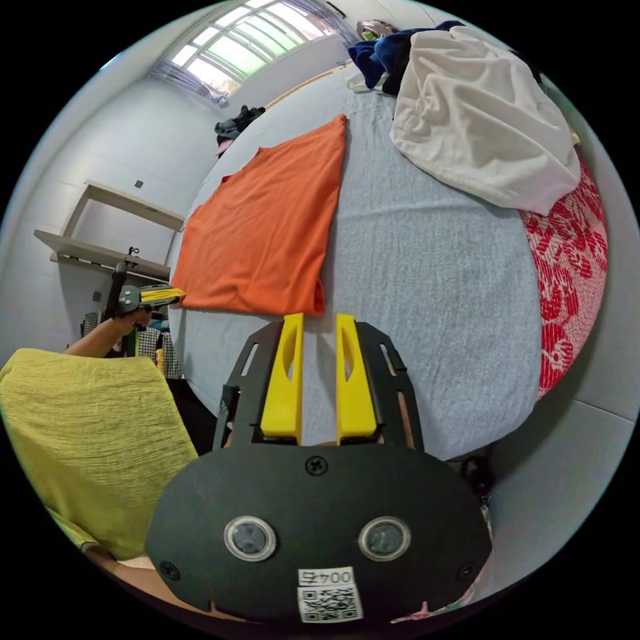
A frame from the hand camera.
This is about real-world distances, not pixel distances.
The segment joining the spot at pixel 361,253 and the spot at pixel 423,335 has a length of 12 centimetres.
The segment joining the spot at pixel 483,333 and the spot at pixel 461,257 has a length of 8 centimetres.
The segment joining the spot at pixel 423,361 and the spot at pixel 207,215 has a length of 78 centimetres.
The depth of the spot at pixel 483,333 is 14 centimetres.
